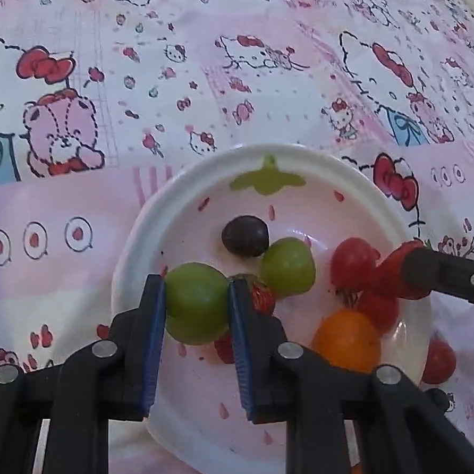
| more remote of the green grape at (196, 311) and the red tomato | The red tomato. |
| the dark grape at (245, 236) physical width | 2.7 cm. |
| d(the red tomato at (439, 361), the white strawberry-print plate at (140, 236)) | 20.9 cm. |
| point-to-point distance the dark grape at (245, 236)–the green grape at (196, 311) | 7.2 cm. |
